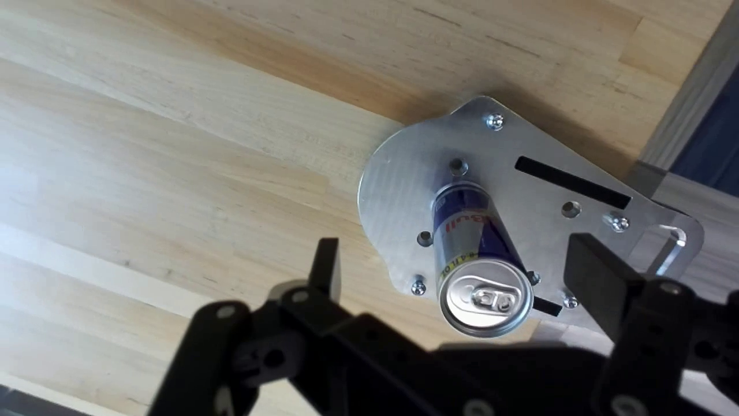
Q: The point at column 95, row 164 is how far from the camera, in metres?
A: The point at column 95, row 164 sits about 0.393 m away.
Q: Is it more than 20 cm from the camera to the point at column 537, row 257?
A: yep
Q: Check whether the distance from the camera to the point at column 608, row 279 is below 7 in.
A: yep
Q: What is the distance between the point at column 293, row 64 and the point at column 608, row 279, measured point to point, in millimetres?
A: The distance is about 290 mm.
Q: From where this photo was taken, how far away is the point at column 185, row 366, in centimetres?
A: It's roughly 9.0 cm from the lens.
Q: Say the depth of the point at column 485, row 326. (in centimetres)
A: The point at column 485, row 326 sits about 25.8 cm away.
